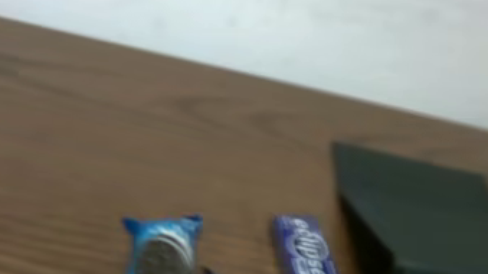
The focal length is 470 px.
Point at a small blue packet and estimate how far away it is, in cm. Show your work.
Pixel: (305, 261)
Edge pixels: (281, 264), (329, 253)
Size in the image = √((329 − 281)² + (264 − 253)²) = 49 px
True size ≈ 3.9 cm
Depth = focal length × true size ÷ size in the image = 470 × 3.9 ÷ 49 = 37.4 cm
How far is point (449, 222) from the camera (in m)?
0.435
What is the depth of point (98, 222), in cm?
36.0
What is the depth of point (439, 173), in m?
0.544
